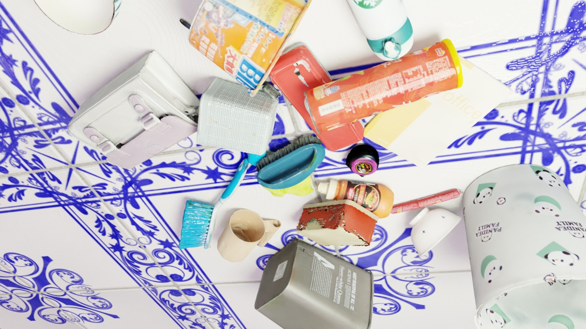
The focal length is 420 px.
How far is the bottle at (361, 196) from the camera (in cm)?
83.1
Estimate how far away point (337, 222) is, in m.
0.803
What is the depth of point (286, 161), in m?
0.743
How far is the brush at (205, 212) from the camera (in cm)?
90.9
